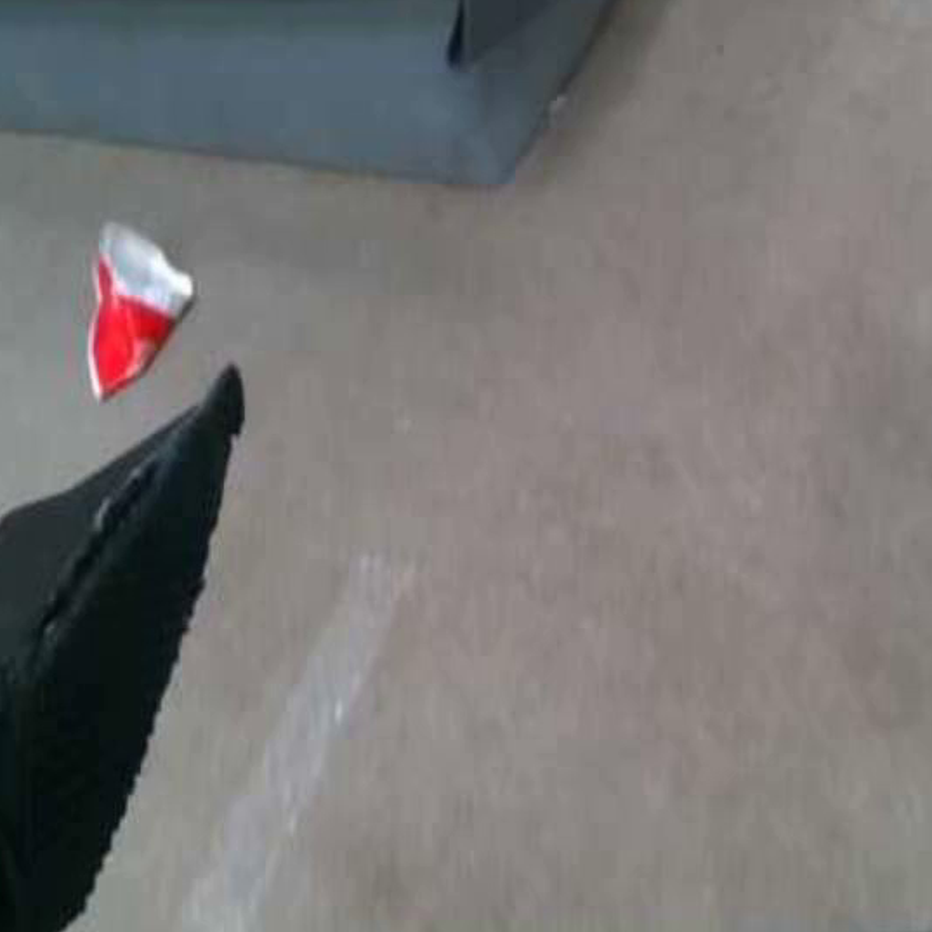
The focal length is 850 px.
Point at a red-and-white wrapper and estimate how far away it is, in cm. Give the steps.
Location: (129, 306)
Opposite edges: (94, 310), (183, 316)
Size in pixels = √((183 − 94)² + (316 − 310)²) = 89 px
Real size ≈ 8.9 cm
Depth = focal length × real size ÷ size in pixels = 850 × 8.9 ÷ 89 = 85.0 cm
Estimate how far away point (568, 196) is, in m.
0.823
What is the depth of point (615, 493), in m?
0.602
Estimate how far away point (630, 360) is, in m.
0.676
